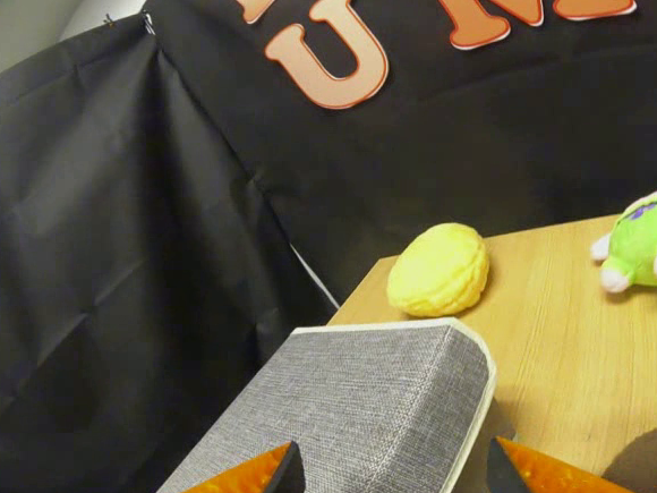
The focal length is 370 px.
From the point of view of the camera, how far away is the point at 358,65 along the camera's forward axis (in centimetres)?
72.4

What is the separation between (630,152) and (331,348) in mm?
627

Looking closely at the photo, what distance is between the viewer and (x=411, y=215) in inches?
34.65

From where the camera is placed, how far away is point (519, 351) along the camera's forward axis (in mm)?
390

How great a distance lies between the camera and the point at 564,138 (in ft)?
1.810

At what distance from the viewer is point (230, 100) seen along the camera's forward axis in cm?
98.3

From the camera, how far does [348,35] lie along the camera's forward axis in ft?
2.268

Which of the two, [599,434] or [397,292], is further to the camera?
[397,292]

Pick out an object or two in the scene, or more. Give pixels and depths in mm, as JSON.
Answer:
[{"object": "wooden table", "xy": [653, 381], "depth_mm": 230}, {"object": "yellow lemon-like toy", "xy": [438, 266], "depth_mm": 499}]

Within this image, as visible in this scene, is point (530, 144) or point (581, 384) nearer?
point (581, 384)

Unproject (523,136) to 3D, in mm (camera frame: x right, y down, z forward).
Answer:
(351, -251, 602)

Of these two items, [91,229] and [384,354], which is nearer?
[384,354]

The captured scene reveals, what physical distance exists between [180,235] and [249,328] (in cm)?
35.6

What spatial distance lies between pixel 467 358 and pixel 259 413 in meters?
0.175

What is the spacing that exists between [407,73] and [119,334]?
3.180 feet

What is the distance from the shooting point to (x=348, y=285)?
1114 millimetres

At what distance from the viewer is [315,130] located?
0.897 meters

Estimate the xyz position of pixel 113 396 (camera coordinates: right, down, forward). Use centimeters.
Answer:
(-59.1, 41.4, 78.9)
